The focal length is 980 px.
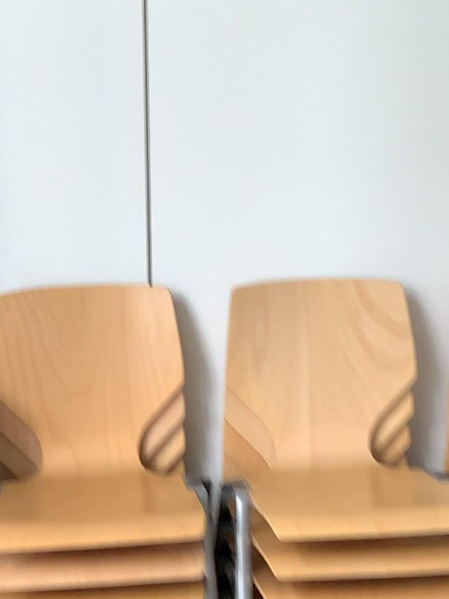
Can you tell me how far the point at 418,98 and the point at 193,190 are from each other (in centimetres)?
54

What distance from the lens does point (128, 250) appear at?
225 cm

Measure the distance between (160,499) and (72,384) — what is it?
0.34m

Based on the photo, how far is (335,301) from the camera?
7.40 feet

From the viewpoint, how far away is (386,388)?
2251 millimetres

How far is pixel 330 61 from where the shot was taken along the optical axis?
222 cm

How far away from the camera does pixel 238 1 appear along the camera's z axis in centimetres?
218

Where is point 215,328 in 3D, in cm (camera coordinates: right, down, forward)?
(-2, 7, 227)

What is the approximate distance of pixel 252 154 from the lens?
224cm

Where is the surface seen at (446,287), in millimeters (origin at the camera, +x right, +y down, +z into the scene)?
(515, -26, 2339)

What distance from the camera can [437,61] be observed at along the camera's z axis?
224 centimetres

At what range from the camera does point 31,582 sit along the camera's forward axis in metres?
1.79

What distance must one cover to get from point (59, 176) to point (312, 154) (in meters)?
0.57

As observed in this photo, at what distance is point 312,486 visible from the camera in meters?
2.10

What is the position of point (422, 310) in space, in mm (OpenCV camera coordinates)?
(463, 28, 2340)
